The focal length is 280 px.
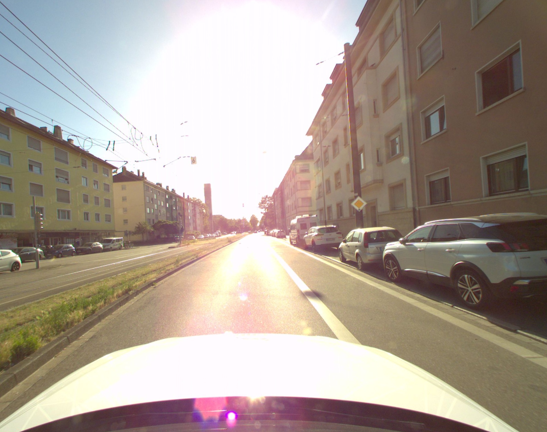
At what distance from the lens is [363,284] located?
778cm

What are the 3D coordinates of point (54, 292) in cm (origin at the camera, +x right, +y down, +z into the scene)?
(-627, 216, 707)

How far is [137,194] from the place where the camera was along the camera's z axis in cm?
6431

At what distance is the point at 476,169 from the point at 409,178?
4520mm

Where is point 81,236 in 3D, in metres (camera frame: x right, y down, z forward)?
(-29.37, 3.06, 38.63)

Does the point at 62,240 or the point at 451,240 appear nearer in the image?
the point at 451,240

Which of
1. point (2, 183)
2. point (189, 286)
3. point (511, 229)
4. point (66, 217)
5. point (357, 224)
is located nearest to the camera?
point (511, 229)

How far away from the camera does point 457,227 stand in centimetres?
597

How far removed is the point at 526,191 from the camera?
9508mm

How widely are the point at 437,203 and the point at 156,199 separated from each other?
71990 mm

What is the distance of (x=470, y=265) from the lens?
5.32 m

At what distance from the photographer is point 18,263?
1505cm

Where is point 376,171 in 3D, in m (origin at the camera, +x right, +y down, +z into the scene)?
(6.38, -2.73, 18.62)

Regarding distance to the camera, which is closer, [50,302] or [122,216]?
[50,302]

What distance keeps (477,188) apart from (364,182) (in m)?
8.90

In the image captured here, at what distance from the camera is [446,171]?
13.2 m

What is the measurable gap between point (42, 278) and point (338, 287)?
38.6 feet

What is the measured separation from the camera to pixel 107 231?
46.5 metres

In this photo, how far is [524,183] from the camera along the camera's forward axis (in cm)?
988

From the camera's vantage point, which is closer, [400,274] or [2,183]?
[400,274]

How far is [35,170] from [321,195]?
118 ft

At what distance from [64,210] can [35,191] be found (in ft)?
17.9

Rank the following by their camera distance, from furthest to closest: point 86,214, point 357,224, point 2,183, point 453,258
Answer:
point 86,214, point 2,183, point 357,224, point 453,258
